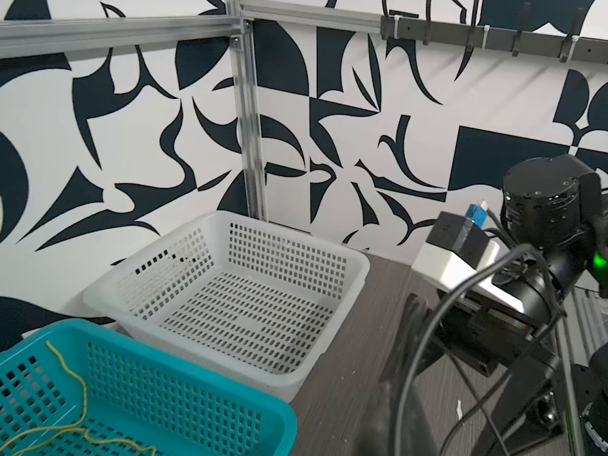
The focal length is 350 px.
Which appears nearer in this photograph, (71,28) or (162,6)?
(71,28)

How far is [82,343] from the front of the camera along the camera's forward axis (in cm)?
52.6

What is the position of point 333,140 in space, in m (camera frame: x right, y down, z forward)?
(0.070, -0.183, 0.775)

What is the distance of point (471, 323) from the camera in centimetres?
25.2

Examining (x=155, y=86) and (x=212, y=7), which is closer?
(x=155, y=86)

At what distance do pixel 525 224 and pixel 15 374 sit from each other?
1.886 ft

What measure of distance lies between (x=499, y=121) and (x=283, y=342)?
0.531m

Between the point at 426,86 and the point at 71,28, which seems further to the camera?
the point at 426,86

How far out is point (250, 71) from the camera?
2.583 feet

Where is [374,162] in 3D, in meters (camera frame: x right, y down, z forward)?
(0.158, -0.136, 0.748)

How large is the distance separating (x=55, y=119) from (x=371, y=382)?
1.822 ft

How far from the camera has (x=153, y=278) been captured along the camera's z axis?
0.658m

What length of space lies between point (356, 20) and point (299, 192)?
39.5 centimetres

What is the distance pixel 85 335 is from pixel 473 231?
497 mm

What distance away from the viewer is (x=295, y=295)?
685 mm

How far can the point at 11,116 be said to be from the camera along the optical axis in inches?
20.00

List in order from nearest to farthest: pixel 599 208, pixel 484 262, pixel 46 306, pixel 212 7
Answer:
pixel 484 262
pixel 599 208
pixel 46 306
pixel 212 7

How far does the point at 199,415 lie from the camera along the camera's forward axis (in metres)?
0.465

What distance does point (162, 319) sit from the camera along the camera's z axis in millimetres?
664

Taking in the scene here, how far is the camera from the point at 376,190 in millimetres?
778

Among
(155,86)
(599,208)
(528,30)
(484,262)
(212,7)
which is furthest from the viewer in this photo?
(212,7)

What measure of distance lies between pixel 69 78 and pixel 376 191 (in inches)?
21.11

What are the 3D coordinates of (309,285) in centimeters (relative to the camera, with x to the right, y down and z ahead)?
(1.8, 9.9, 67.2)
